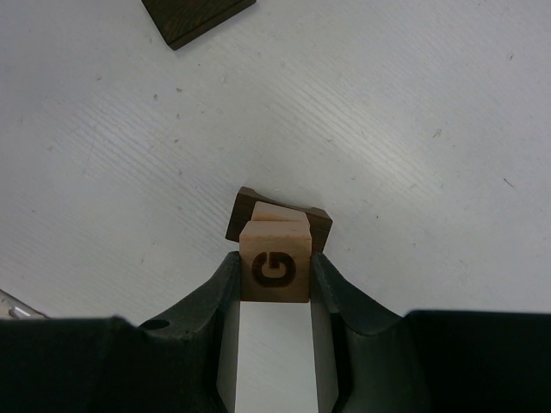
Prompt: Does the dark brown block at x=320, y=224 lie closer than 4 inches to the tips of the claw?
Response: Yes.

